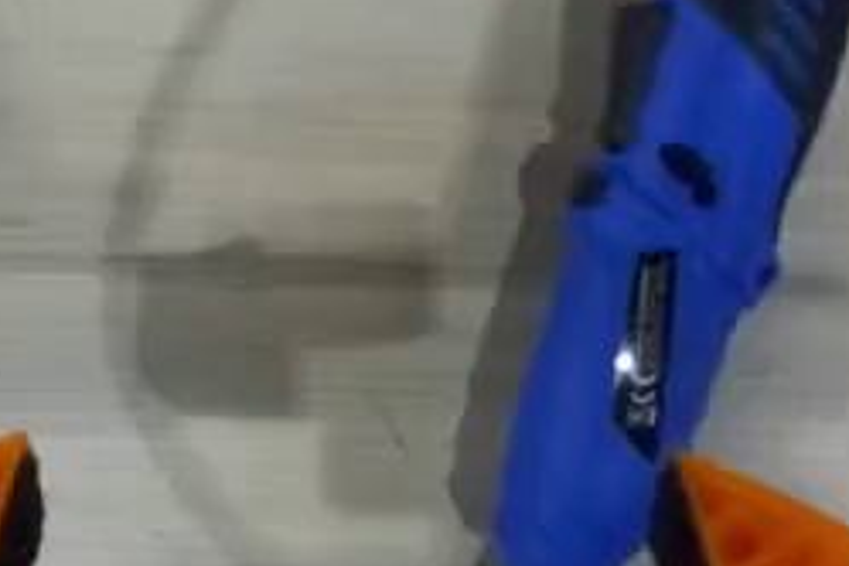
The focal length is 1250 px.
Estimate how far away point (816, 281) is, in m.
0.34
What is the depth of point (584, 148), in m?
0.33
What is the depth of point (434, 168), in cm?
33.1
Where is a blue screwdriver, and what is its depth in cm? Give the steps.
Pixel: (727, 49)
Edges: (571, 203), (776, 255)
Size in pixels = √((776 - 571)² + (255 - 203)²) = 211 px
Actual size ≈ 5.1 cm
Depth = focal length × actual size / size in pixels = 1250 × 5.1 / 211 = 30.2 cm
